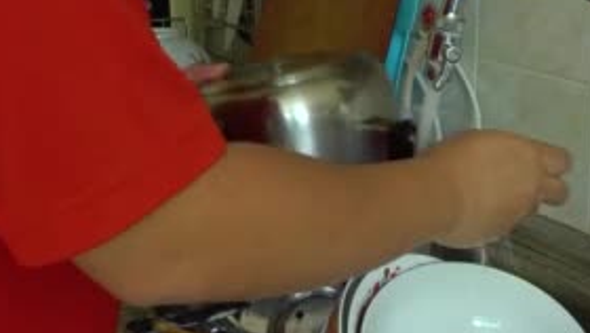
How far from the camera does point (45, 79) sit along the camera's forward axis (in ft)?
1.61

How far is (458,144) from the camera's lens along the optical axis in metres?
0.75

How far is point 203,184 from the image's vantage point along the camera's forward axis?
54 centimetres

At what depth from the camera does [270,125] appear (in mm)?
1032

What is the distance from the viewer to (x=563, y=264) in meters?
1.08

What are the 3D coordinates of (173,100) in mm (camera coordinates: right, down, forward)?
(-54, -30, 523)

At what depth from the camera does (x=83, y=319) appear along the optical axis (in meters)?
0.79

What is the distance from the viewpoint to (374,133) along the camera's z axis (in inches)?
41.8

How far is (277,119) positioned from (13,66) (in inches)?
21.8

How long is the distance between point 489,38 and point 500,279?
305 mm

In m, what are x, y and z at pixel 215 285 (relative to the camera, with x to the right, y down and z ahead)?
(-0.04, 0.06, 0.58)

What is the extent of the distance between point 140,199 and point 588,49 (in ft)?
2.20

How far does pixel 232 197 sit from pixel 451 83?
30.3 inches

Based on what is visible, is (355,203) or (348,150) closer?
(355,203)

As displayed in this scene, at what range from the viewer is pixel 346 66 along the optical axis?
3.52ft

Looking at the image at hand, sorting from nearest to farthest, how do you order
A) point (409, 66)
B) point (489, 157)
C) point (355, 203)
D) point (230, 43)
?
point (355, 203)
point (489, 157)
point (409, 66)
point (230, 43)

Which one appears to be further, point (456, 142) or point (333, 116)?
point (333, 116)

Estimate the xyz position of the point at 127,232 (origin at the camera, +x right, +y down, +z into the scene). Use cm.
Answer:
(-7, 3, 52)

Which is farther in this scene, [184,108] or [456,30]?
[456,30]

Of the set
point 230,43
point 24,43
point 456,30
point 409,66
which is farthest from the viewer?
point 230,43

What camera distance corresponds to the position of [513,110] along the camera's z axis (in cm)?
119

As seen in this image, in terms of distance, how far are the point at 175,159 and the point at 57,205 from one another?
2.2 inches

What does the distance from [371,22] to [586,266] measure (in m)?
0.40
